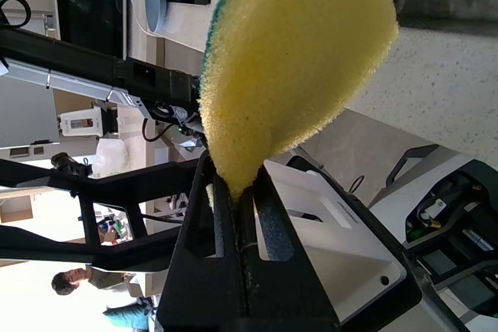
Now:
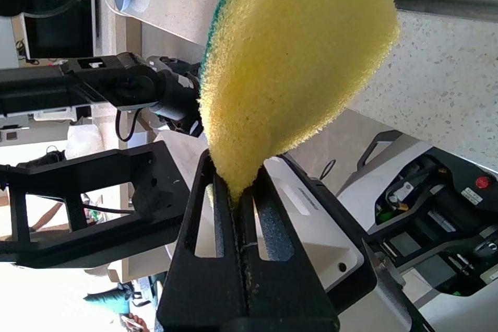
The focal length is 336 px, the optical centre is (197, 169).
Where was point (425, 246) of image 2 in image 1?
[461, 265]
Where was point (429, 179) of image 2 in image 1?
[463, 197]
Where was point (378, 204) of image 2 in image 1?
[409, 221]
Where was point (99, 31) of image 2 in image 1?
[129, 51]
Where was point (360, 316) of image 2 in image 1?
[405, 330]
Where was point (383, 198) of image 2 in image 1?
[414, 215]
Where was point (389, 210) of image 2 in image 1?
[420, 227]
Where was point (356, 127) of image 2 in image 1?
[383, 143]
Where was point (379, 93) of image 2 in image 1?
[424, 110]
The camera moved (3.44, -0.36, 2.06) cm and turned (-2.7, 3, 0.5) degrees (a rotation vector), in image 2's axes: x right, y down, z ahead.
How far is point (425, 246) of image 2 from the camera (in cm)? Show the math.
Match in image 1: (461, 265)
Lens distortion: too large to triangulate
Depth by eye: about 86.1 cm
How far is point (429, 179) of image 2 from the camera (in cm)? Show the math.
Match in image 1: (463, 197)
Lens distortion: too large to triangulate
Depth by eye: about 91.6 cm
